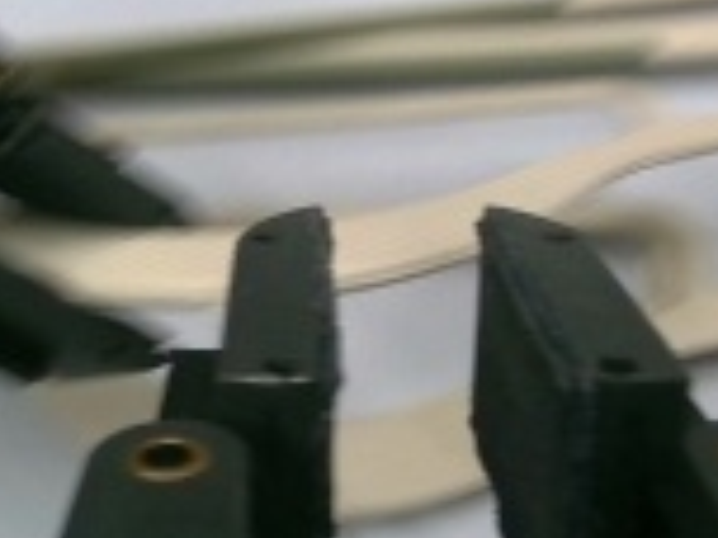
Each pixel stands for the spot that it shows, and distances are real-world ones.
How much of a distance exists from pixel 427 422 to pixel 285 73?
0.094 metres

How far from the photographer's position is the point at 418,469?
0.603 feet

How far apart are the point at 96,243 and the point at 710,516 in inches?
4.99

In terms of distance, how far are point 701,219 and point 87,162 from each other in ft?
0.390

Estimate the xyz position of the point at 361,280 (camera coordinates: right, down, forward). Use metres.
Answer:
(0.000, 0.002, 0.197)

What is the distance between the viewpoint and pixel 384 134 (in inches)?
9.04

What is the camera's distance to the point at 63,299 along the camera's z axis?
0.159m

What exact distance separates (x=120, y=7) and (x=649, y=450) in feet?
0.710

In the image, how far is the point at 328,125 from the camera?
233 millimetres

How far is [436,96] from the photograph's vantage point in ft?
0.769

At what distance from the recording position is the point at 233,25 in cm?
24.9

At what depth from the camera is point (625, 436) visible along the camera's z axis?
0.248ft

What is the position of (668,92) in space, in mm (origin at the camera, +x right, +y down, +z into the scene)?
(68, -39, 227)

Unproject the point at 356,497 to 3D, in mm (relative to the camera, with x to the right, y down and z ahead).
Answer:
(-1, 40, 182)

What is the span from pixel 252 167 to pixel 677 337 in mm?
97

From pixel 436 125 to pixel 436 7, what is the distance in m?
0.034

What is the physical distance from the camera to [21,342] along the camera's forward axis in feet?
0.512

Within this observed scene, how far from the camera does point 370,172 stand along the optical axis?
0.225 m
